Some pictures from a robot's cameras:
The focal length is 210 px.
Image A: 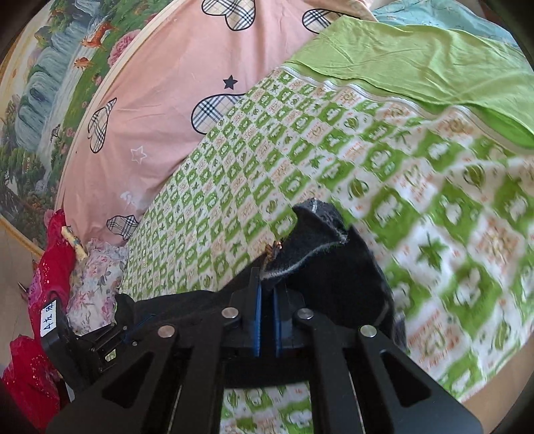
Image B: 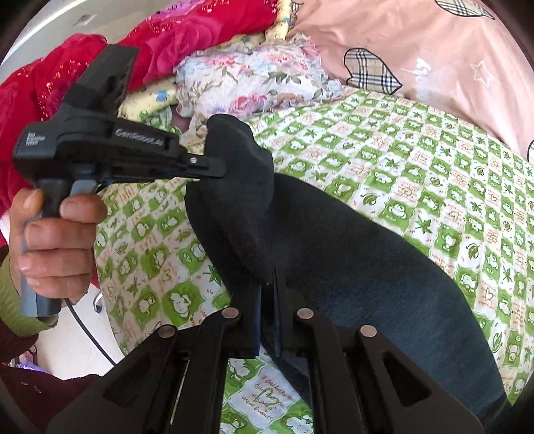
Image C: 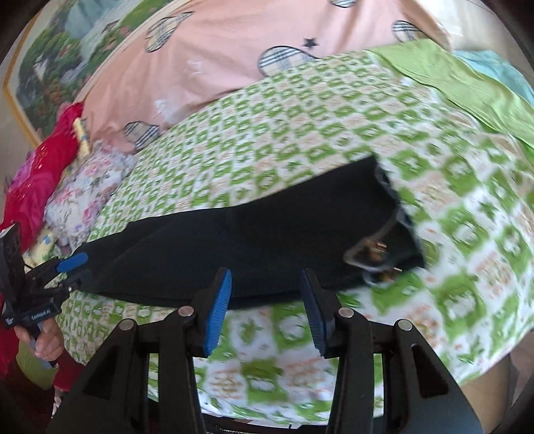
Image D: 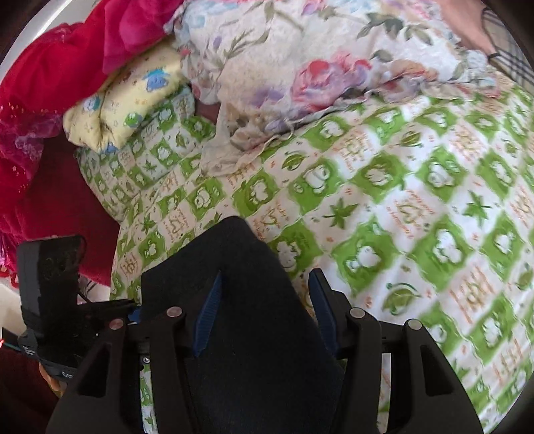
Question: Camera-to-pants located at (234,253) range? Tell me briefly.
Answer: Looks like 127mm.

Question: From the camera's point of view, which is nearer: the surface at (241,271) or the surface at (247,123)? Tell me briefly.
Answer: Closer: the surface at (241,271)

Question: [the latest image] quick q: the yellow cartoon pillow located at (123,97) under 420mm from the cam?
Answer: yes

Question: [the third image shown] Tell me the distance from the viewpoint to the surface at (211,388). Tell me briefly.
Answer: Somewhere near 138mm.

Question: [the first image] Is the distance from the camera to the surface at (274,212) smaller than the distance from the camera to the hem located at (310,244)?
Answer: no

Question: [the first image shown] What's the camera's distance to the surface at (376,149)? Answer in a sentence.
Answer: I'd estimate 184mm.

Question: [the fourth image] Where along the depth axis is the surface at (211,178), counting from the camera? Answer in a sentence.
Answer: That's 228mm.

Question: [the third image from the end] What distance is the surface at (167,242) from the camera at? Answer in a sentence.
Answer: Its depth is about 244mm.

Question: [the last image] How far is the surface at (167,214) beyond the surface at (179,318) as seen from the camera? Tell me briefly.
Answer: Close to 164mm.

